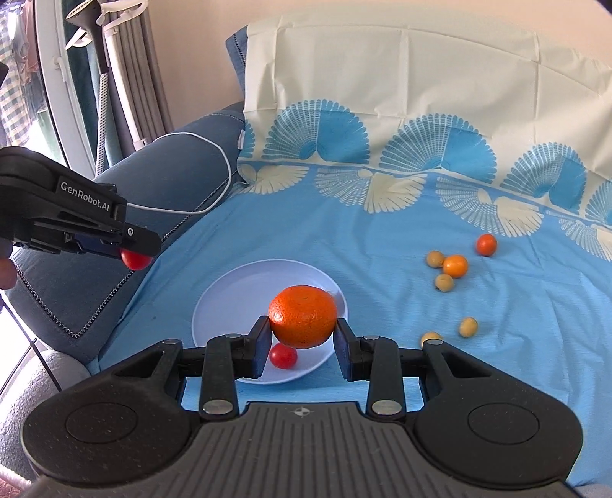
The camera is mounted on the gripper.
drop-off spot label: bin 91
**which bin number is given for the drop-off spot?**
the drop-off spot is bin 91.

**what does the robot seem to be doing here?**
it seems to be moving round fruits onto a plate.

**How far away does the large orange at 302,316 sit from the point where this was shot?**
Relative to the camera, the large orange at 302,316 sits at a depth of 0.122 m.

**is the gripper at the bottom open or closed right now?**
closed around something

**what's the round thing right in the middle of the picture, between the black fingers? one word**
orange

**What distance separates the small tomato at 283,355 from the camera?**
The distance from the camera to the small tomato at 283,355 comes out to 0.295 m.

